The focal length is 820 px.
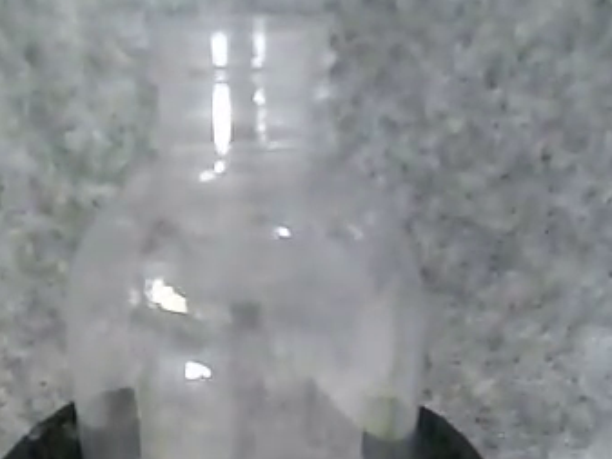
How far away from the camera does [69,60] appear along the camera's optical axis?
0.396ft

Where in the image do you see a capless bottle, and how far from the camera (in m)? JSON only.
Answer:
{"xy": [238, 269], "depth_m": 0.119}

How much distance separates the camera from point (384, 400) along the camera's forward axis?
0.416ft

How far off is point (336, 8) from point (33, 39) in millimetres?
44

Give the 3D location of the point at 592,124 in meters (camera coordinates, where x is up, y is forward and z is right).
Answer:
(0.016, 0.128, 0.044)

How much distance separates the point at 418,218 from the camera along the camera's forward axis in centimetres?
13.1

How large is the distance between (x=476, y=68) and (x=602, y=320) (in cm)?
4.9

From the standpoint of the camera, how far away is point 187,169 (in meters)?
0.118

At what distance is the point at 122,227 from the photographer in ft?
0.402

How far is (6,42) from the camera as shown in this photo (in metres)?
0.119

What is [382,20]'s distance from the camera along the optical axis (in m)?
0.121

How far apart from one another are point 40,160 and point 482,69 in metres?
0.068

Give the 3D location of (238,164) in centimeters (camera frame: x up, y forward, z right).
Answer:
(0.9, 11.7, -1.0)

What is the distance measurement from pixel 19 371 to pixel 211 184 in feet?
0.162

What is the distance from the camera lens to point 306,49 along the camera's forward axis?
0.120 m
